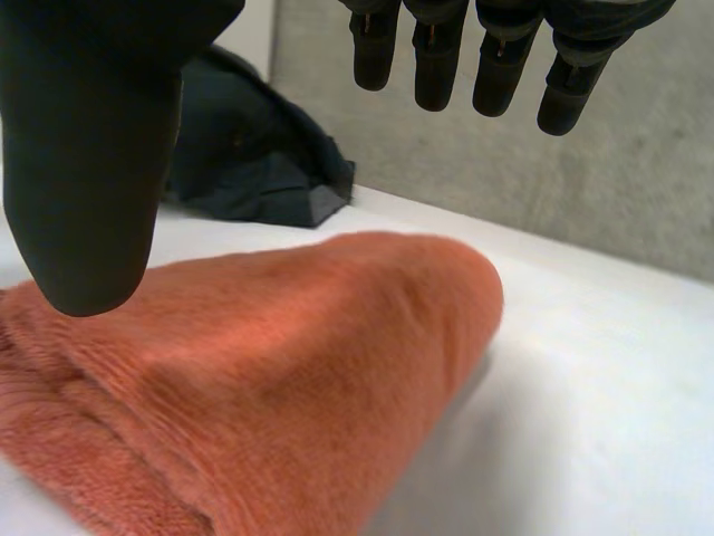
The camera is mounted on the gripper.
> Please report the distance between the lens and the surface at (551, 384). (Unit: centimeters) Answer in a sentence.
The surface at (551, 384) has a depth from the camera of 26.0 cm.
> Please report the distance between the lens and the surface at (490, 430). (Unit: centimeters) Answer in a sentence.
The surface at (490, 430) has a depth from the camera of 21.8 cm.
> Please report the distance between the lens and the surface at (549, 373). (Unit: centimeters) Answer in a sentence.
The surface at (549, 373) has a depth from the camera of 27.0 cm.
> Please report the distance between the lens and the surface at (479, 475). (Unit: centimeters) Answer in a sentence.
The surface at (479, 475) has a depth from the camera of 19.2 cm.
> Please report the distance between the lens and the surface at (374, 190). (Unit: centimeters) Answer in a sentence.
The surface at (374, 190) has a depth from the camera of 78.0 cm.
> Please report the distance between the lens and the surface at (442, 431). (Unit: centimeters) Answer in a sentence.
The surface at (442, 431) has a depth from the camera of 21.5 cm.
